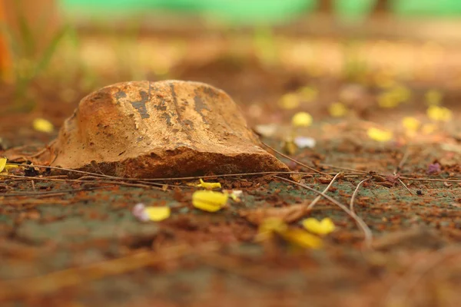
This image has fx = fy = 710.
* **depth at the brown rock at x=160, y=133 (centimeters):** 29.9
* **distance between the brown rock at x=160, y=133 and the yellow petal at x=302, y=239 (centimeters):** 8.8
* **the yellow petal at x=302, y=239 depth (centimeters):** 23.9
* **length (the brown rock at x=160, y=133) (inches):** 3.9
